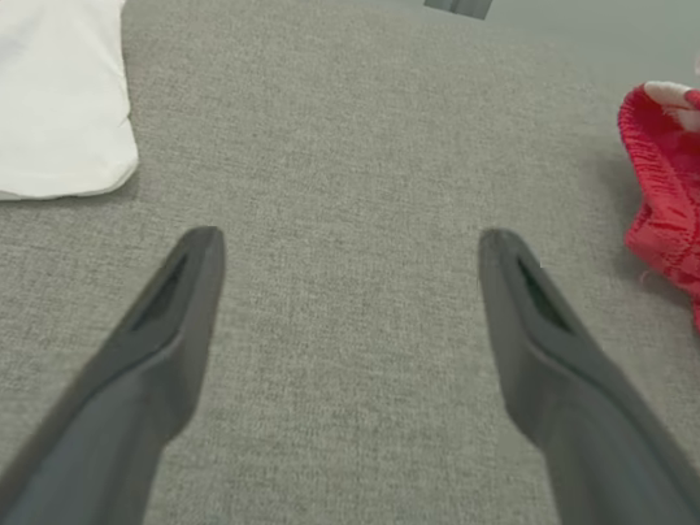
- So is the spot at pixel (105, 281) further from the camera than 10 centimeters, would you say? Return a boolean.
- true
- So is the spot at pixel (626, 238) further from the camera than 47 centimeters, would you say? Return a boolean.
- false
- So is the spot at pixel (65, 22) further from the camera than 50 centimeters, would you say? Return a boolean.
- false
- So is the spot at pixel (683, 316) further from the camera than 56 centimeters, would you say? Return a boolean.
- false
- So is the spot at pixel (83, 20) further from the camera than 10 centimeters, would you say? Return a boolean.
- true
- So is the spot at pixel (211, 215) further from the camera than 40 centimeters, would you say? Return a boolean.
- false
